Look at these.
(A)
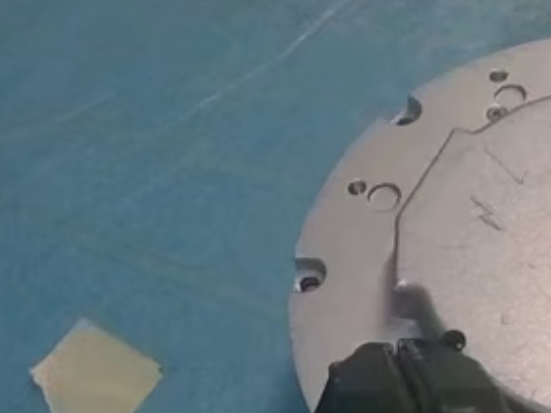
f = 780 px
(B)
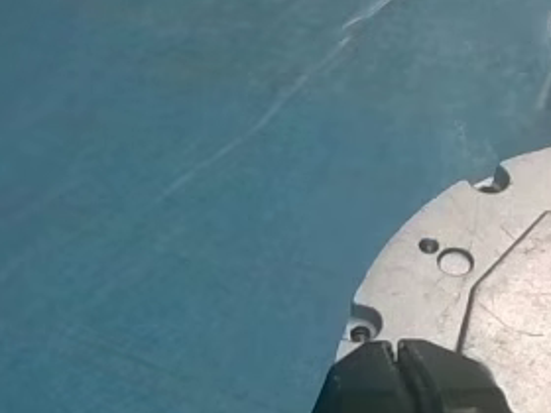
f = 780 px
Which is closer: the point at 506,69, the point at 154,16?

the point at 506,69

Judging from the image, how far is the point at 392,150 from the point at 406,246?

10.2 cm

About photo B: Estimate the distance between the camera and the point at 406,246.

12.0 cm

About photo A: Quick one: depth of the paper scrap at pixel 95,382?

15.3 cm

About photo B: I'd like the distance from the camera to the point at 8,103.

26.3 cm

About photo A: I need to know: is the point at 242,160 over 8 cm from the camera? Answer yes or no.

yes

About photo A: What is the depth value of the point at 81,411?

14.7 cm

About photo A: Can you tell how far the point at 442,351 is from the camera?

9.0 cm

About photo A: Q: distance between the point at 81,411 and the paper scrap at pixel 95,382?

0.7 cm

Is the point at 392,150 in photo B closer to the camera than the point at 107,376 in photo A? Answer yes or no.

no

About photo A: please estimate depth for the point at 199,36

25.6 cm

